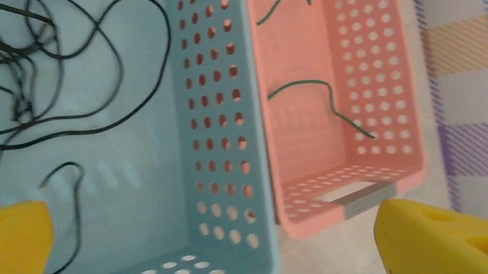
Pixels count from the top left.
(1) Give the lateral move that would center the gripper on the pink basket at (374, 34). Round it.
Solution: Should be 17 centimeters right.
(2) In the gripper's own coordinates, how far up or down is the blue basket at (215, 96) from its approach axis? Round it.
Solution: The gripper should go 3 centimeters down.
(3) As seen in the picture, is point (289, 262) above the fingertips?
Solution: No.
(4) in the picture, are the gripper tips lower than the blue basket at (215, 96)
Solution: Yes.
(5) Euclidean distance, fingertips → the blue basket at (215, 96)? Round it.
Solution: 14 centimeters, roughly.
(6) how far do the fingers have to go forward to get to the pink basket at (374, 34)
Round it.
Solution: 28 centimeters more.
